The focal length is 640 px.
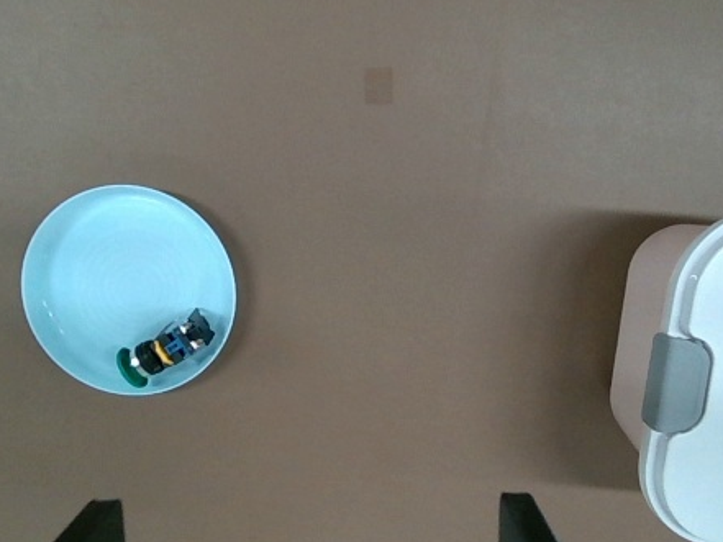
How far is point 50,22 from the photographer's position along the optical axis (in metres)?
0.519

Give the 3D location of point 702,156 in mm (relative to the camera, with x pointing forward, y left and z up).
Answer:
(538, -289, 97)

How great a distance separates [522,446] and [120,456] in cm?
36.9

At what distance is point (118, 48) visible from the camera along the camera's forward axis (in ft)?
1.715

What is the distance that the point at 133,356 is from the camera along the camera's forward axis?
1.764ft

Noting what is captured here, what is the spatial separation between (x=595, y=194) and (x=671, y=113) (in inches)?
3.54

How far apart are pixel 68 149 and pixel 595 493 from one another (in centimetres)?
56.3

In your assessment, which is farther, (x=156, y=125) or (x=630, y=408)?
(x=156, y=125)

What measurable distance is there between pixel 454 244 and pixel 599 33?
21.0 cm

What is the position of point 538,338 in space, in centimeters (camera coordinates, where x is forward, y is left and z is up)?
(56.4, -15.7, -6.0)

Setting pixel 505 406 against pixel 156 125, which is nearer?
pixel 156 125

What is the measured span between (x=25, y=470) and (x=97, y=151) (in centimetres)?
30.5

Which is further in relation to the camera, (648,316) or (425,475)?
(425,475)

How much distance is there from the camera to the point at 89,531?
0.132 metres

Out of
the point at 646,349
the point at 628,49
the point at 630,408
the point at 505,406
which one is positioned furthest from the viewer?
the point at 505,406

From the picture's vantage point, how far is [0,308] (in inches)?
22.02

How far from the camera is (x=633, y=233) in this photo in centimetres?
54.9

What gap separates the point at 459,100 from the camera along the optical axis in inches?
20.87

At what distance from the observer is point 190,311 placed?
1.826ft

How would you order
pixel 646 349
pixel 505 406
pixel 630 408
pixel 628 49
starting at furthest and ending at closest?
1. pixel 505 406
2. pixel 628 49
3. pixel 630 408
4. pixel 646 349

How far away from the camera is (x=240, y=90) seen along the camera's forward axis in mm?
529

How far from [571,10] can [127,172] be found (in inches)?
15.53

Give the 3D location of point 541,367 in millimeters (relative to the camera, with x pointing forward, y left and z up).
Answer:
(568, -161, -86)
